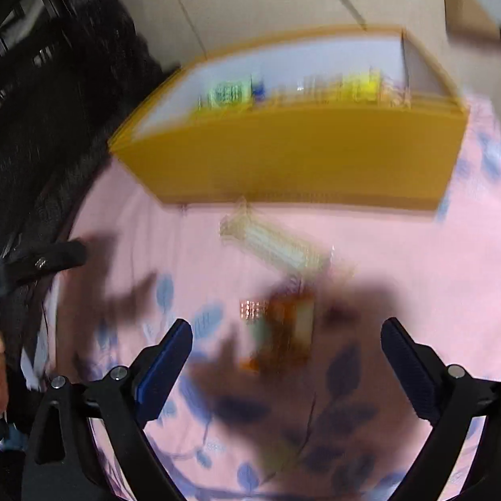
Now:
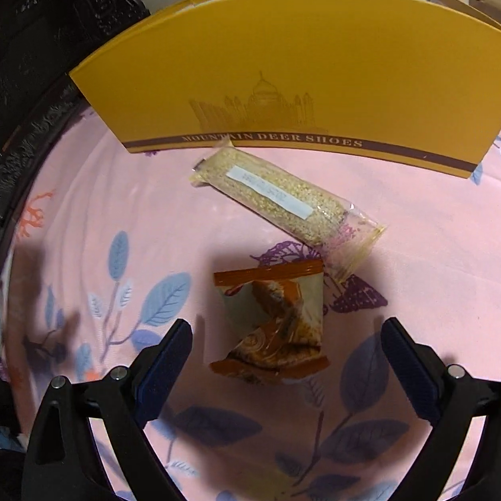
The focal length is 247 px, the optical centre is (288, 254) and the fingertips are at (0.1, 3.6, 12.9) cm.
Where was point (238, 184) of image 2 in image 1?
[252, 240]
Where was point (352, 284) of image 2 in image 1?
[334, 306]
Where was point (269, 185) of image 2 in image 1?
[273, 241]
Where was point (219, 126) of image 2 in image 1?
[235, 191]
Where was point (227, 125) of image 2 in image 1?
[241, 190]
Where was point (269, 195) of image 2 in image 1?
[273, 249]
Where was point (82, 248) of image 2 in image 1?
[131, 286]
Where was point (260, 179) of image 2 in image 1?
[267, 236]
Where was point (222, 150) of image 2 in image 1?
[239, 210]
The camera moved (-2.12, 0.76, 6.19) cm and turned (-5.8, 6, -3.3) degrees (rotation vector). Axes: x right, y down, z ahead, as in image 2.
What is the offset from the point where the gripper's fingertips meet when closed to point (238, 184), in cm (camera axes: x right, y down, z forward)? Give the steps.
In image 1: (252, 240)
Lens distortion: too large to triangulate
Estimated depth ≈ 14.2 cm
Right of the camera ≈ -3.0 cm
Down from the camera ≈ -4.2 cm
From the fingertips = (right, down, depth) - fingertips = (-3.0, -4.2, 14.2) - (0.1, 3.6, 12.9) = (-3.1, -7.8, 1.3) cm
Between the fingers? no
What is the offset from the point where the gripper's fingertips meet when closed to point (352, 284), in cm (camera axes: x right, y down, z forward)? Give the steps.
In image 1: (334, 306)
Lens distortion: small
Corrected for the turn = (334, 306) rotated by (5.8, -6, 3.3) degrees = (305, 282)
Parallax in x = 305 - 352 = -47 px
Pixels from centre = 305 - 288 = 17 px
Depth = (focal length · move right - pixels from centre · move ahead) / parallax = (247 · (-2.12) - 17 · 6.19) / (-47) = (-523.64 - 105.23) / (-47) = -628.87 / (-47) = 13.4 cm
Right of the camera = (x - centre x) · depth / focal length = (352 - 288) · 13.4 / 247 = 3.5 cm
Down from the camera = (y - centre y) · depth / focal length = (284 - 254) · 13.4 / 247 = 1.6 cm
From the fingertips = (right, down, depth) - fingertips = (3.5, 1.6, 13.4) - (0.1, 3.6, 12.9) = (3.4, -2.0, 0.5) cm
Between the fingers? maybe
